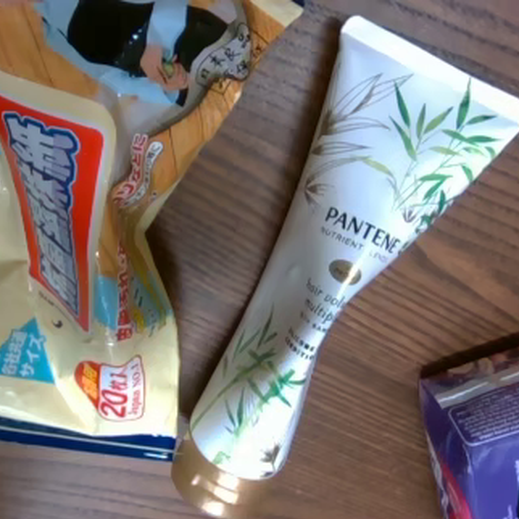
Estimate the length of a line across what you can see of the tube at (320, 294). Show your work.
Physical size ~ 20.8 cm
Edge pixels: (208, 511), (441, 61)
Size in the image = sqrt((441 - 208)**2 + (511 - 61)**2) = 507 px
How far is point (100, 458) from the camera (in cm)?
28.3
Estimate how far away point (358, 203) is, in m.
0.188
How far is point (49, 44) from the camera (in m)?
0.151
